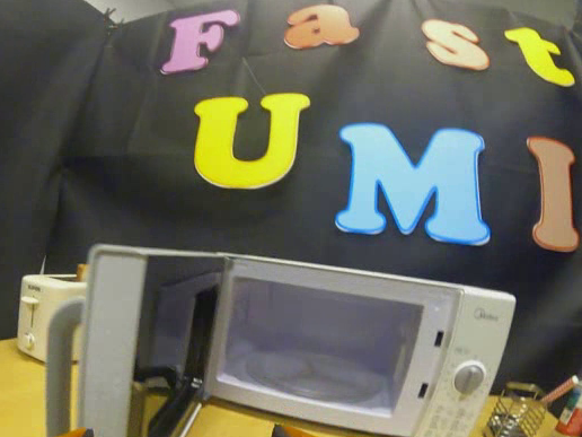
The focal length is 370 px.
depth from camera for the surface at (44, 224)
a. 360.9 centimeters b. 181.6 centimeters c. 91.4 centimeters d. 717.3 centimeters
c. 91.4 centimeters
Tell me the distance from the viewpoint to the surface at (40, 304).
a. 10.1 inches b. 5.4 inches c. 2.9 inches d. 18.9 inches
d. 18.9 inches
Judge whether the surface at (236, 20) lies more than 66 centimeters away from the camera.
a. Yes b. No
a. Yes
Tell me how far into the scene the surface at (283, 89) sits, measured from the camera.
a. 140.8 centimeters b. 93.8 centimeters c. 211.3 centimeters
b. 93.8 centimeters
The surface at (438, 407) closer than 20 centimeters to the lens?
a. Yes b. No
b. No
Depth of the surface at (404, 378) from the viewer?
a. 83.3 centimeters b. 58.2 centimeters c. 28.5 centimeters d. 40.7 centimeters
d. 40.7 centimeters
